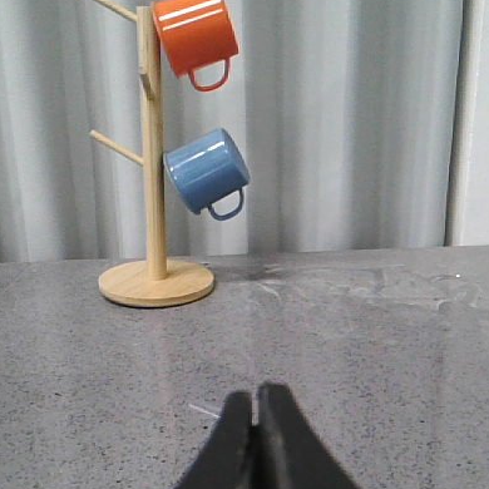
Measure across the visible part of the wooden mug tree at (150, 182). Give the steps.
True span ~ 27.4 cm
Edges: (139, 7), (158, 306)
Span in the image = sqrt((158 - 139)**2 + (306 - 7)**2) = 300 px
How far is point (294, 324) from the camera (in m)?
0.57
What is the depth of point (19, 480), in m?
0.36
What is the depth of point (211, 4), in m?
0.52
